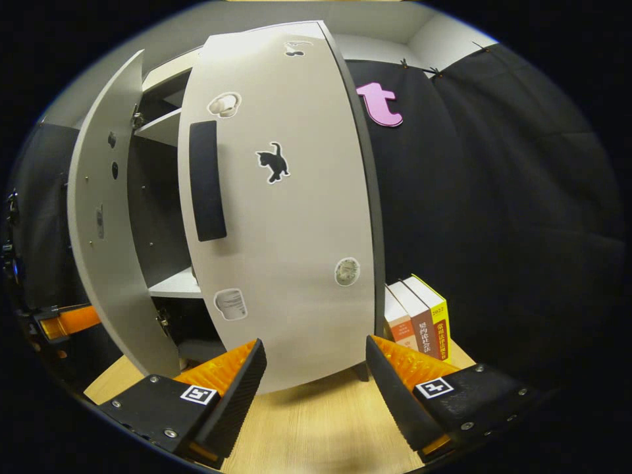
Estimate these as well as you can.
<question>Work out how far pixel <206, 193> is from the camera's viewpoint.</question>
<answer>19.0 cm</answer>
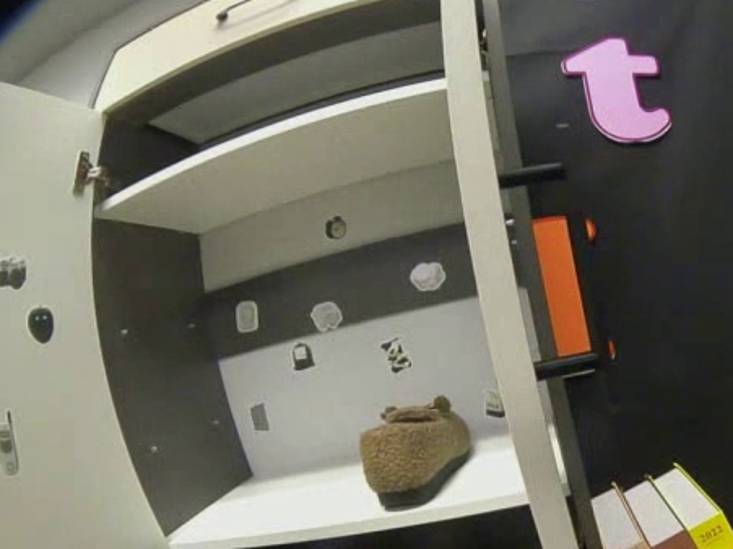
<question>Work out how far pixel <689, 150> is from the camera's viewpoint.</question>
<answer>89.1 cm</answer>
